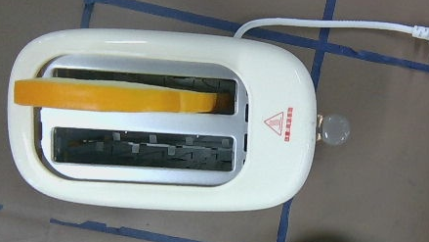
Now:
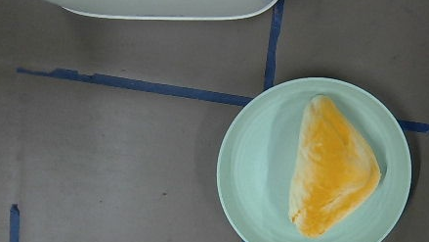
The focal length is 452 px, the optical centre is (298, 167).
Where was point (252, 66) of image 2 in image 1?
[267, 225]
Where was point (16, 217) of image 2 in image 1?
out of view
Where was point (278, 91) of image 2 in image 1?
out of view
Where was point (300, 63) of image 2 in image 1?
[311, 224]
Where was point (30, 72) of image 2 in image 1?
[62, 222]
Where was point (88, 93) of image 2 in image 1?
out of view
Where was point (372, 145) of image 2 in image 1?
out of view
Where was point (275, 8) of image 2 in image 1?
hidden
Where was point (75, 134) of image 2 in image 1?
out of view
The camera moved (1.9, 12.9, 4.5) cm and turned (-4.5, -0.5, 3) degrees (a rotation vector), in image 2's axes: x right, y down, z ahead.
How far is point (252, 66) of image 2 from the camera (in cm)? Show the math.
Same point in image 1: (267, 225)
Lens distortion: small
Without the rotation = (267, 225) rotated by (4.5, 0.5, -3) degrees = (273, 191)
Shift in y = 191 - 66 = 125 px
Pixels from centre = 191 - 167 = 24 px
Depth = (focal length * move down - pixels from centre * move ahead) / shift = (452 * 12.9 - 24 * 4.5) / 125 = (5830.8 - 108) / 125 = 5722.8 / 125 = 45.8 cm
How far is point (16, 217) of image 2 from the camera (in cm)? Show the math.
Same point in image 1: out of view, so can't triangulate
Depth by eye: about 47.6 cm
